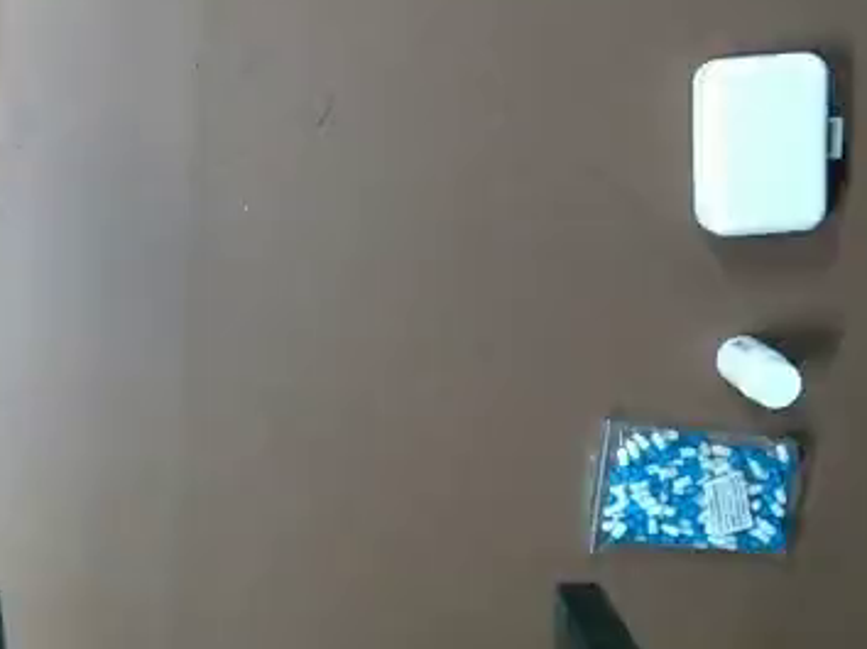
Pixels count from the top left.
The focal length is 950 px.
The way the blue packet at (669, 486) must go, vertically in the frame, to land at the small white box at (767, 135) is up.
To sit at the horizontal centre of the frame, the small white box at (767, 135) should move left.
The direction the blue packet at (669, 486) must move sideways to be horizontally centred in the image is left.
